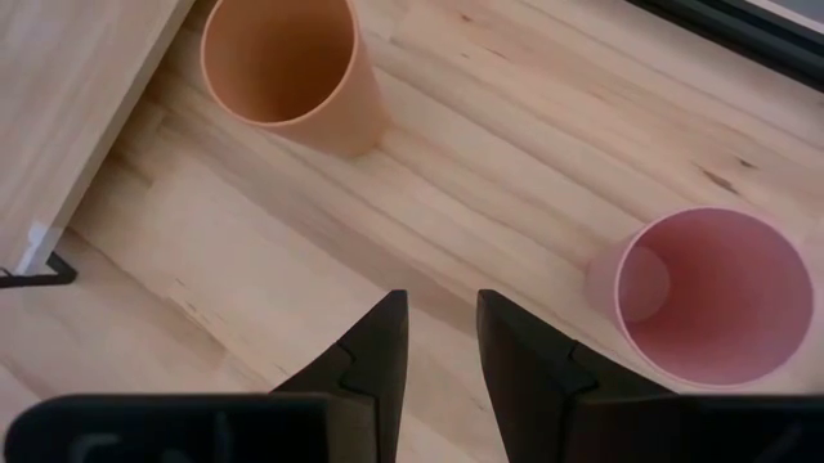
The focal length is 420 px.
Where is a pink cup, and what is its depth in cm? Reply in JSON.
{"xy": [708, 296], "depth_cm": 24.4}
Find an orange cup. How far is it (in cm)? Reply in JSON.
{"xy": [286, 71], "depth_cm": 27.0}
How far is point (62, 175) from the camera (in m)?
0.323
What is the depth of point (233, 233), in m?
0.344
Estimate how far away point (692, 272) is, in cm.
25.9
